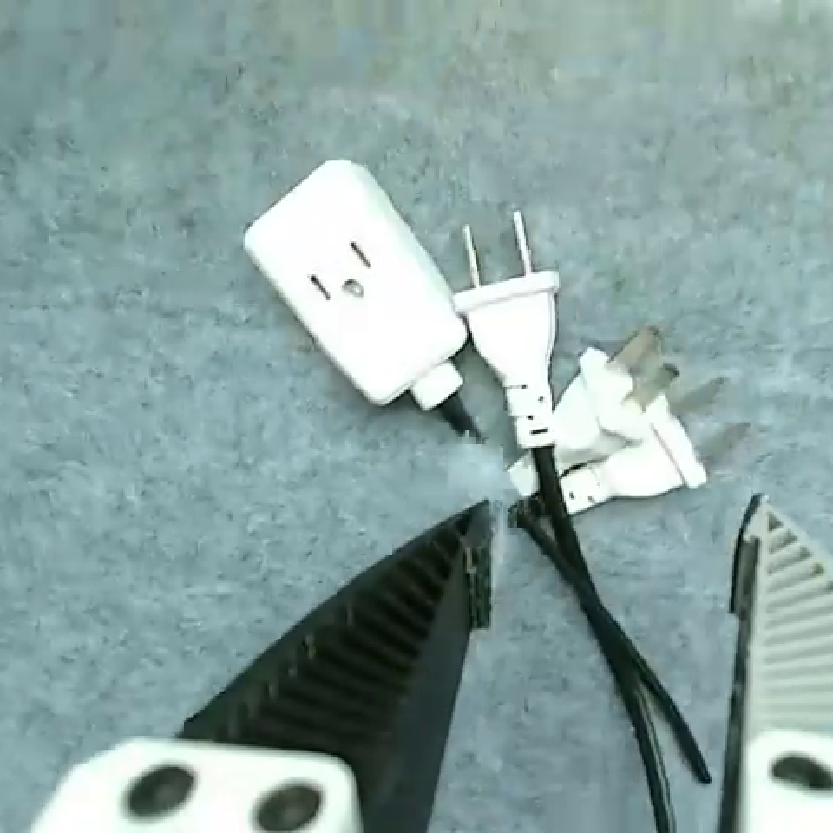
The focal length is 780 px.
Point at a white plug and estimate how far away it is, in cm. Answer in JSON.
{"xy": [335, 250], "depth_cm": 17.3}
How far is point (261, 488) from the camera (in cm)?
21.0
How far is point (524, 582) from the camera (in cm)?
21.0
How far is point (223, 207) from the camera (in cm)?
19.0
